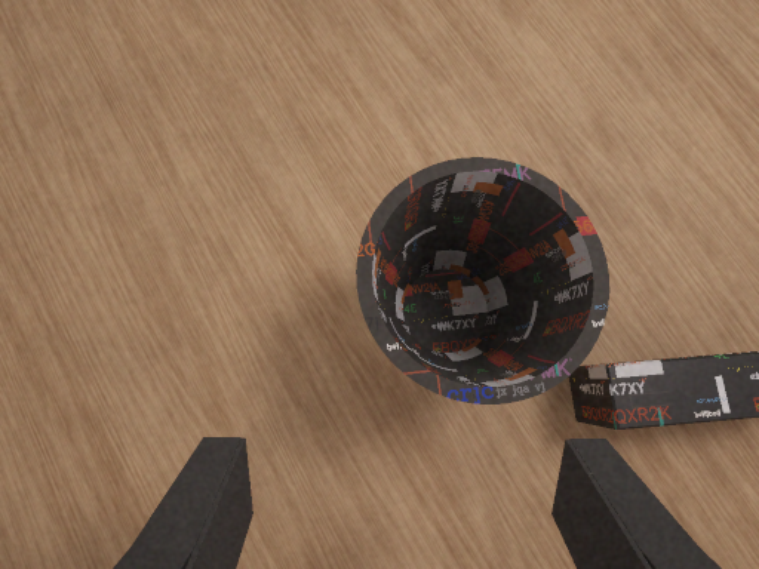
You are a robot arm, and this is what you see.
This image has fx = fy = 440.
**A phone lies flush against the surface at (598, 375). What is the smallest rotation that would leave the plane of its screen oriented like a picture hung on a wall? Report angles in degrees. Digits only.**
0

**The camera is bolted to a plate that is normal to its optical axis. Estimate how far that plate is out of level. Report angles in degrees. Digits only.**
12

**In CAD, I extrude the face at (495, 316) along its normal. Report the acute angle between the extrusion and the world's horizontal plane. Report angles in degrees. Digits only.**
14

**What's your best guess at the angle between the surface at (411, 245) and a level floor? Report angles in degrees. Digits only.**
78

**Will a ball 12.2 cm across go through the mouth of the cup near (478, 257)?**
no

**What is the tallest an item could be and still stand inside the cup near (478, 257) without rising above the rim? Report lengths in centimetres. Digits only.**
7.2

